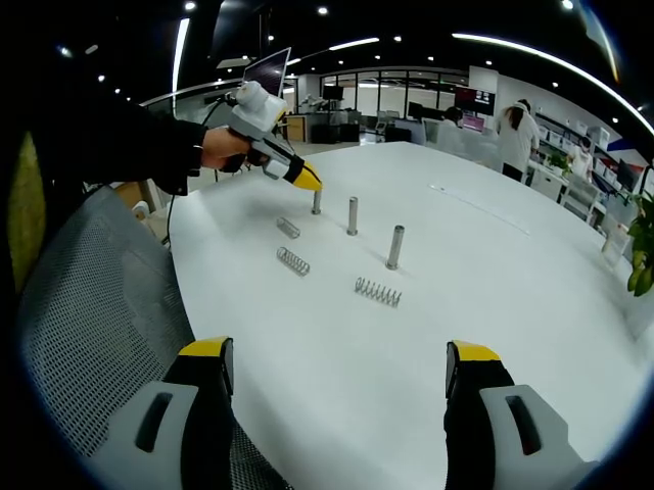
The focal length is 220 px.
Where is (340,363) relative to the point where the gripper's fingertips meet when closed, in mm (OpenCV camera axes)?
(1, 38, 46)

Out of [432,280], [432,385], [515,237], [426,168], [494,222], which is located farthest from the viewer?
[426,168]

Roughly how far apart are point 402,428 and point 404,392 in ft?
0.11

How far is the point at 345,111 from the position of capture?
4557 millimetres

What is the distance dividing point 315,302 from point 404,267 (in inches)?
4.85

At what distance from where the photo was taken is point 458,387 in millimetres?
67

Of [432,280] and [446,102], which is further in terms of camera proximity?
[446,102]

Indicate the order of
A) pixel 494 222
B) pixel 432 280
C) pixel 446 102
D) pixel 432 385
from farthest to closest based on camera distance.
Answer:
pixel 446 102
pixel 494 222
pixel 432 280
pixel 432 385

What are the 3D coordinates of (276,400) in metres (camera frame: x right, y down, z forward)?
(-0.048, 0.124, 0.141)

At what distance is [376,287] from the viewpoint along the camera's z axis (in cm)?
24.5

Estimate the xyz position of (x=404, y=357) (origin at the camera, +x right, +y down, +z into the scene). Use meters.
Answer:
(0.063, 0.099, 0.173)

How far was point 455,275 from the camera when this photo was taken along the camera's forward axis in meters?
0.26

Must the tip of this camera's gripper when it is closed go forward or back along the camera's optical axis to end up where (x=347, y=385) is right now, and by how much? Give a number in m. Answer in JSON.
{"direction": "forward", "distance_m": 0.029}

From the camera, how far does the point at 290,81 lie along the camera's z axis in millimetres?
4629

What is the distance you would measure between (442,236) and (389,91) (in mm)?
6026

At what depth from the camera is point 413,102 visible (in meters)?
4.07

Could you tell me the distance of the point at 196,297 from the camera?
0.22 m

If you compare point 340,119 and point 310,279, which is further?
point 340,119

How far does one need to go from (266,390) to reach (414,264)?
22.9 cm

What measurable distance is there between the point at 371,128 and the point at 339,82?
1766mm

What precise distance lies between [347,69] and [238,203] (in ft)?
20.71

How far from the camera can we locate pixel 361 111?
4.82 m

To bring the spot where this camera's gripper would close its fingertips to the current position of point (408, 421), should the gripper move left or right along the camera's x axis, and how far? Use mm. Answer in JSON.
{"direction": "right", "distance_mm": 54}

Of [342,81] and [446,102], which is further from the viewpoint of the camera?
[342,81]

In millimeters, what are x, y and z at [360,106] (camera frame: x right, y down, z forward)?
(680, -3841, 4881)

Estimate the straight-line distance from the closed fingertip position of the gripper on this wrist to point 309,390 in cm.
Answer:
6.5

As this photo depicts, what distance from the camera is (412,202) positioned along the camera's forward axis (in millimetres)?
429
